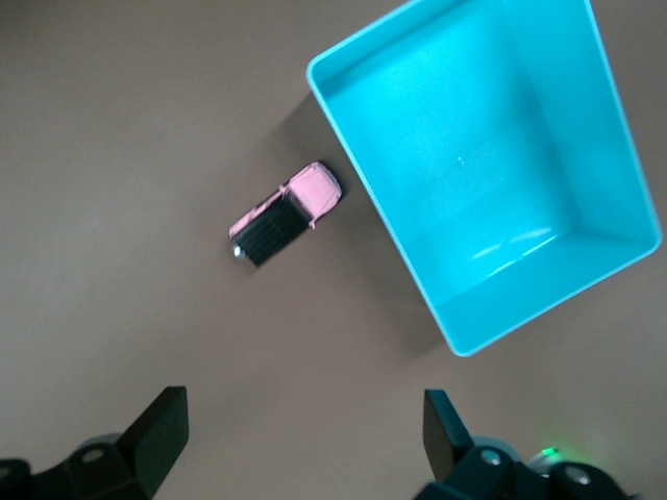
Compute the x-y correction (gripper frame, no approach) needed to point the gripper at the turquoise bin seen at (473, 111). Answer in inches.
The in-plane displacement from the gripper axis to the turquoise bin seen at (473, 111) amounts to 6.3 in to the right and 7.0 in up.
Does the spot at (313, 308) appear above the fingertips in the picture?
Yes.
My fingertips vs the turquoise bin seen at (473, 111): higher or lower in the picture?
In the picture, the fingertips appear lower than the turquoise bin seen at (473, 111).
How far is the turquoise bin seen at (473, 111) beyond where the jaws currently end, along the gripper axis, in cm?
Along the tool axis, the turquoise bin seen at (473, 111) sits beyond the tool tip by 28.6 cm.
